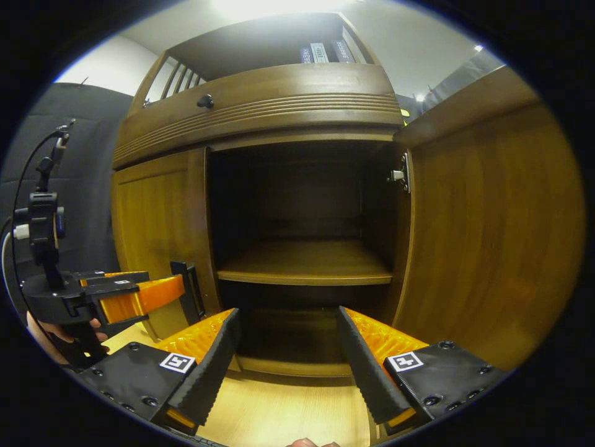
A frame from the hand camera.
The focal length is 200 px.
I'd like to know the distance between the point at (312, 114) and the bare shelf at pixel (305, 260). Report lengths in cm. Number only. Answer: 26.4
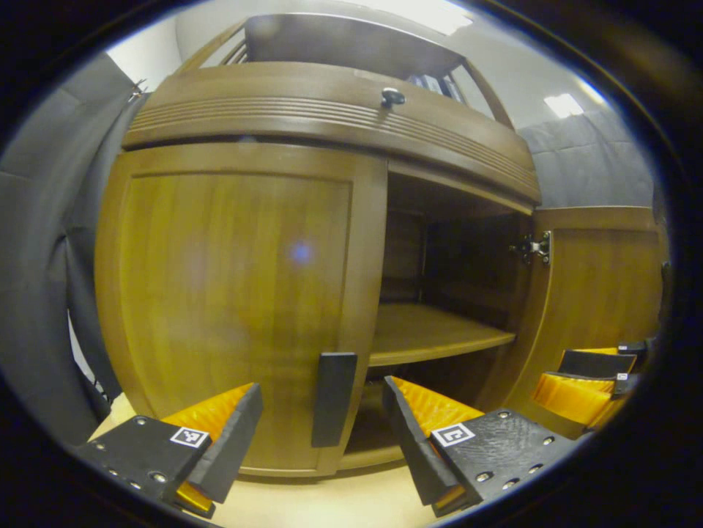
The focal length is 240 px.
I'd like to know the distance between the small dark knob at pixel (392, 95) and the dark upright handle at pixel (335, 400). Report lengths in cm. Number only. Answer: 39.0
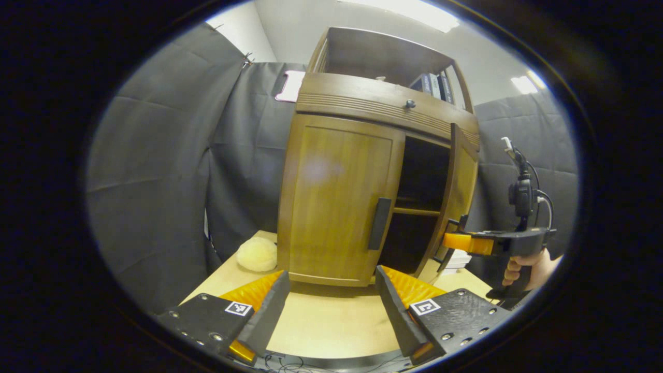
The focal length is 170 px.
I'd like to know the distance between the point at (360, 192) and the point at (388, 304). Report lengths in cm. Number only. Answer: 29.8
